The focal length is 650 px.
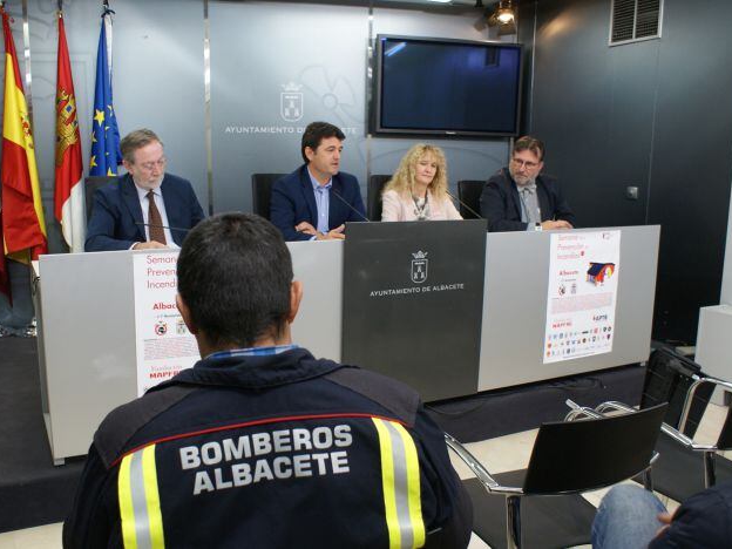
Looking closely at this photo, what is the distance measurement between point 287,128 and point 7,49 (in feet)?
6.42

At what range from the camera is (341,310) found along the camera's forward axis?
2.63m

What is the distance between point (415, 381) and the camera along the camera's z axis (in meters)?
2.86

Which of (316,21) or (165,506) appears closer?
(165,506)

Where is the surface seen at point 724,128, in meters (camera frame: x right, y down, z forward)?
(2.20, -0.90, 4.11)

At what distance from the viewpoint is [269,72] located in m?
4.86

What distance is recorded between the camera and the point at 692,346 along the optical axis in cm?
445

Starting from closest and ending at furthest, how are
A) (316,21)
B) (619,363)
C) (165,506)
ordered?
(165,506) → (619,363) → (316,21)

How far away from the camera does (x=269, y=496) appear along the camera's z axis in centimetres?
79

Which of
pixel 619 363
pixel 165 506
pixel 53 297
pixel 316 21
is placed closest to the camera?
pixel 165 506

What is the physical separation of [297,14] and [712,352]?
12.0ft

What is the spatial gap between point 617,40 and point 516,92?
0.95 metres

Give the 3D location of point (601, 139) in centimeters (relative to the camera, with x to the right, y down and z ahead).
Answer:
(177, -102, 500)

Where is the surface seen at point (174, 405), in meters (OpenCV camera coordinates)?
(-0.24, 0.16, 0.80)

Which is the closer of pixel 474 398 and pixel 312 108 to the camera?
pixel 474 398

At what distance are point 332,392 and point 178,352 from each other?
64.2 inches

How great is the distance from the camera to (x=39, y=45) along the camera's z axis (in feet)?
13.9

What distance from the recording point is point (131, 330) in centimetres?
225

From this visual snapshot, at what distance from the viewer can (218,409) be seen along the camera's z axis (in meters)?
0.79

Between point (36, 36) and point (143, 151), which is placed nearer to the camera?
point (143, 151)

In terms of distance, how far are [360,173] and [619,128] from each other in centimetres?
197

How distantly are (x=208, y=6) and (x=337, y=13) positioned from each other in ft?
3.30

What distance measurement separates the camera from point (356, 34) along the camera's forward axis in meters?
5.12
